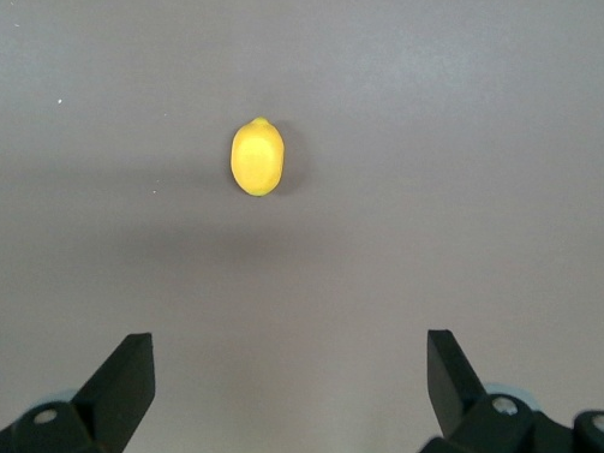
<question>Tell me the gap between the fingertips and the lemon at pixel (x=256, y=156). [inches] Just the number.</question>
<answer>15.0</answer>
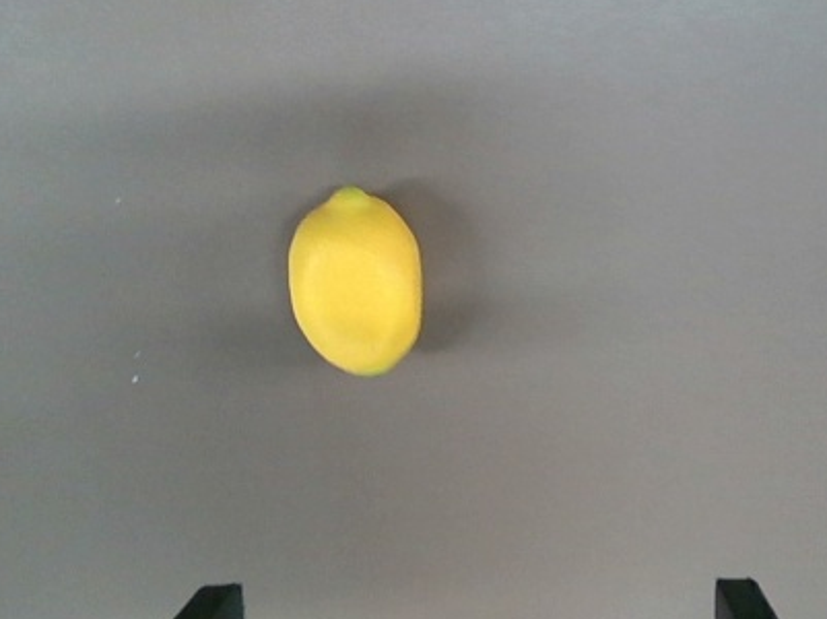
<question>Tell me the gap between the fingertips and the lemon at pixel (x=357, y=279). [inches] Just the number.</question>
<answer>8.8</answer>
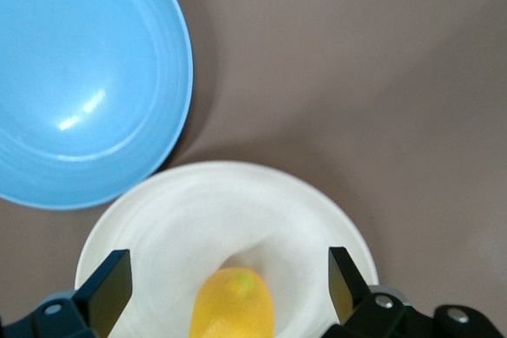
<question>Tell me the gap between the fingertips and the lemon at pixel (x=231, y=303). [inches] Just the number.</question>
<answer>2.8</answer>
